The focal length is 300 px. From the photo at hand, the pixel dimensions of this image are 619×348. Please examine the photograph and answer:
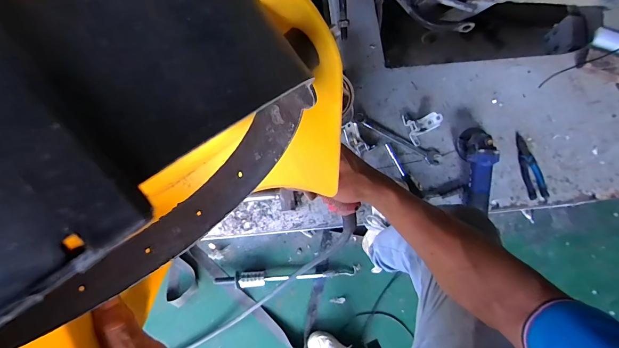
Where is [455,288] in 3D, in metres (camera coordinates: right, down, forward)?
(0.184, 0.145, 0.379)

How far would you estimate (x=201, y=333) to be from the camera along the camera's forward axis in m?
1.300

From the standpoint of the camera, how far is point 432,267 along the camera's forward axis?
0.389 metres

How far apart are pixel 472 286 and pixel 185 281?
1.300 metres

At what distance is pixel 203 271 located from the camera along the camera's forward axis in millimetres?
1336

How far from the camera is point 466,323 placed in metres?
0.429

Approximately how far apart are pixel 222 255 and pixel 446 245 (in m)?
1.182

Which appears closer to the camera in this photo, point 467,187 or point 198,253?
point 467,187

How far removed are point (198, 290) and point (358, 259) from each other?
28.49 inches

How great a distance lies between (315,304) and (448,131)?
0.911m

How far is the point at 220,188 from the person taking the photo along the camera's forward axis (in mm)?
192

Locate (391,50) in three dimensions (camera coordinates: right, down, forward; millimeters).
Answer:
(459, -695, 1681)

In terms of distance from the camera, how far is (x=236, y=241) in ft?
4.543

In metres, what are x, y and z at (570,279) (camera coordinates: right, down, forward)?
(1.221, 0.494, 1.399)

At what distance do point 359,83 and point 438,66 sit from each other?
0.286 m

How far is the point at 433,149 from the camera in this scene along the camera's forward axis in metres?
0.918

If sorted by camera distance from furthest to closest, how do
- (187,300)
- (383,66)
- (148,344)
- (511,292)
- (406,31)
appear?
(406,31) > (187,300) > (383,66) > (511,292) > (148,344)

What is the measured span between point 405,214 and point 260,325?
116.9 cm

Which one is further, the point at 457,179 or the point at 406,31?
the point at 406,31

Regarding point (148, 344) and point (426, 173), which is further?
point (426, 173)

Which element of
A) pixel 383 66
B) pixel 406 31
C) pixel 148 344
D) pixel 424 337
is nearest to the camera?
pixel 148 344

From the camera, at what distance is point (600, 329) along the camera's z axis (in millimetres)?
263

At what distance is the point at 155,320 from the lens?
1234 millimetres
